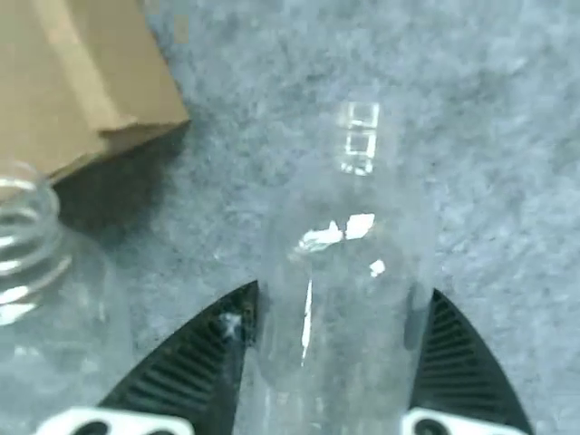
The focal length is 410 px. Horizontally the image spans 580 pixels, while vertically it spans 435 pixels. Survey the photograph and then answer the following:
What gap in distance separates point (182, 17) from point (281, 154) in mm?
42

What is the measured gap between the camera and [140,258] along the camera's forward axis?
0.410 feet

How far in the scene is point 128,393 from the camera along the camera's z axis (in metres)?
0.08

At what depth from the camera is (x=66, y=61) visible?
0.07m

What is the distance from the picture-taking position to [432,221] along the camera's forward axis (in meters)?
0.11

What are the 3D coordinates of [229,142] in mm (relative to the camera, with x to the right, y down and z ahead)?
(-19, -21, 112)

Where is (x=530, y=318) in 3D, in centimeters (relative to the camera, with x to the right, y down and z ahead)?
(6.7, 2.9, 11.9)

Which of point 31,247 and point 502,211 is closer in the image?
point 31,247

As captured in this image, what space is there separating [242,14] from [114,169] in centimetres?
5.6

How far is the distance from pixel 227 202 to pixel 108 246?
41 millimetres

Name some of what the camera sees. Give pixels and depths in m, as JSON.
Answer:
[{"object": "box", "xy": [82, 73], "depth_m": 0.071}, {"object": "bottle", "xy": [349, 218], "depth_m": 0.109}]

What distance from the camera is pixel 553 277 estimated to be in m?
0.12

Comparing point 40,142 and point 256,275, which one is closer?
point 40,142

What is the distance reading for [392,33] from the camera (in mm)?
100

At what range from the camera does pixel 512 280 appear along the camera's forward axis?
0.12 m

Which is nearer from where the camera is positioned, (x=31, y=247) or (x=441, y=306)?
(x=31, y=247)

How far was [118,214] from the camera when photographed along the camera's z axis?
0.399 feet
